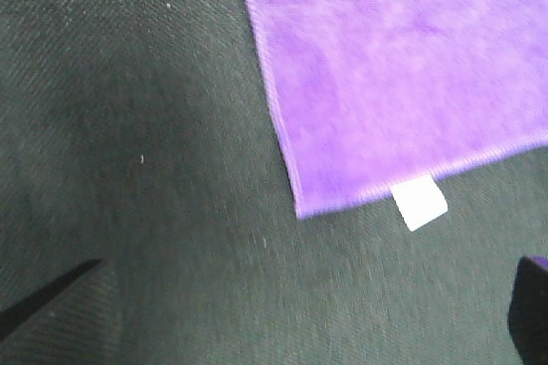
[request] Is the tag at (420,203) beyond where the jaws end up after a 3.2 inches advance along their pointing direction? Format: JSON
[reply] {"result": true}
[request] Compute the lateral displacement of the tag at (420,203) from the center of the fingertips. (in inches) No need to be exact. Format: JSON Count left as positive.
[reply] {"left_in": -2}
